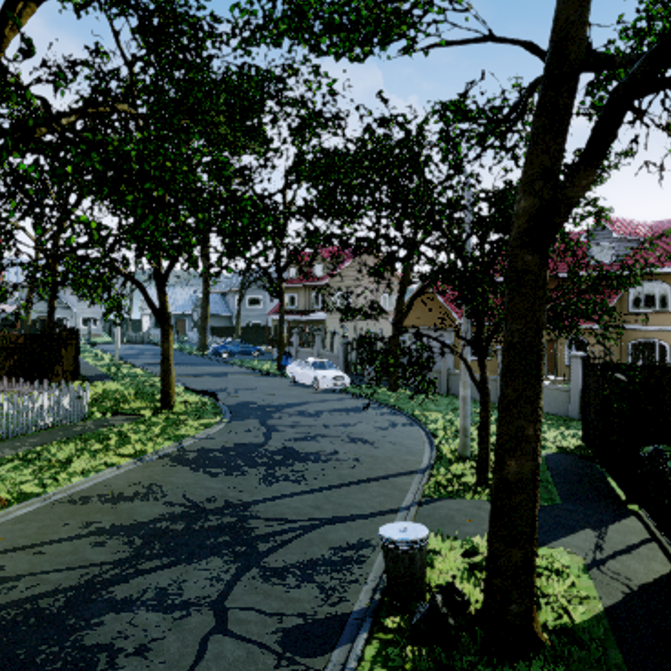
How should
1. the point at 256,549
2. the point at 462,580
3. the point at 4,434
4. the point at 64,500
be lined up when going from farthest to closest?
1. the point at 4,434
2. the point at 64,500
3. the point at 256,549
4. the point at 462,580

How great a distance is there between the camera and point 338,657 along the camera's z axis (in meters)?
6.81

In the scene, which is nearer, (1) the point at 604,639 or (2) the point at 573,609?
(1) the point at 604,639

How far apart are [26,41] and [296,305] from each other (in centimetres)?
4741

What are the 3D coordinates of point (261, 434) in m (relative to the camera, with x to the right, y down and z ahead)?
(-2.38, 3.07, 18.41)

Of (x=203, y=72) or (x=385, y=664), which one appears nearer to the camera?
(x=385, y=664)

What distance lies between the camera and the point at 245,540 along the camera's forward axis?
9.93 metres

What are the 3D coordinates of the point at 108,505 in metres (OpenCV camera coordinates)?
(-4.44, 3.29, 11.31)

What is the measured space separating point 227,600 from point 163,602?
827mm

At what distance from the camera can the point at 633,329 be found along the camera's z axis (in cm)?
3192

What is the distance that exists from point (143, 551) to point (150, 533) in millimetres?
771

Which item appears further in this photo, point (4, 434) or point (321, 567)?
point (4, 434)

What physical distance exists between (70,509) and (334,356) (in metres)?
27.9

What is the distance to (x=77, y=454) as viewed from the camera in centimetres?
1460

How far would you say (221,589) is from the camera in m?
8.18

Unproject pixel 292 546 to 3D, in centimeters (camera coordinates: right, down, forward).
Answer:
(-74, 344, 981)

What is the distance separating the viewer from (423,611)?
279 inches

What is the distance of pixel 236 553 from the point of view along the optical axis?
940 centimetres

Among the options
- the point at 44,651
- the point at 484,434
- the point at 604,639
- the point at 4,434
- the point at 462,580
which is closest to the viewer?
the point at 44,651

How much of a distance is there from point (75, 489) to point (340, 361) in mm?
25927

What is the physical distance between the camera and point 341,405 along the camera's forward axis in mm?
24855

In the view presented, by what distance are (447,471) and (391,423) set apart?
6.55m

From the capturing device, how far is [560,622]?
7614 millimetres
